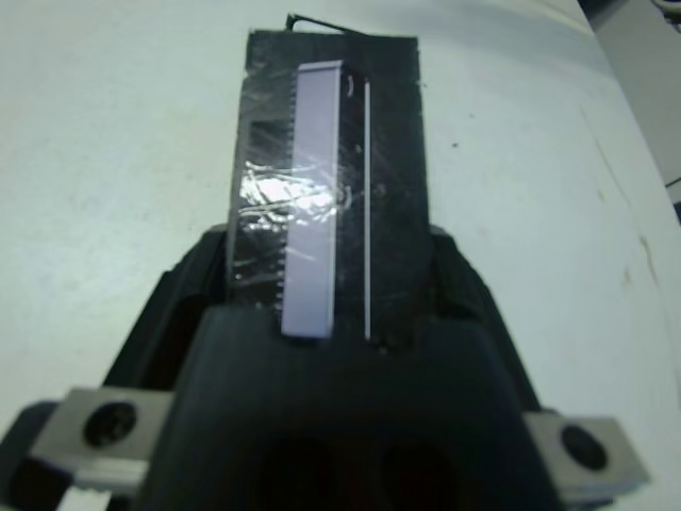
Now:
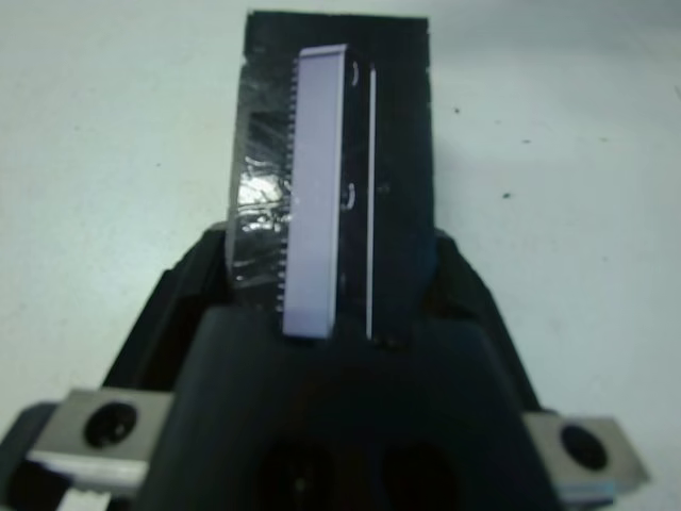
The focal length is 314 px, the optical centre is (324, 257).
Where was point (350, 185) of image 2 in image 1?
moved
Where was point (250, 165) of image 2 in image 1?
moved
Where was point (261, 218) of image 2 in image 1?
moved
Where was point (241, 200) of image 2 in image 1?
moved
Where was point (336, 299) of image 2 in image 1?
moved
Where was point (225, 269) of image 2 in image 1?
on the gripper
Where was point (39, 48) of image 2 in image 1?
out of view
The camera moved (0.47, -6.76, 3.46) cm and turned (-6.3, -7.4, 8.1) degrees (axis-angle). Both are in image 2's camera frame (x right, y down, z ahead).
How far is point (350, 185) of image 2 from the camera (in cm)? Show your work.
Match in image 1: it moved, so can't triangulate
Depth by eye ≈ 9.4 cm
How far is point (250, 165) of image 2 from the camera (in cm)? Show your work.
Match in image 1: it moved, so can't triangulate
Depth by eye ≈ 9.8 cm
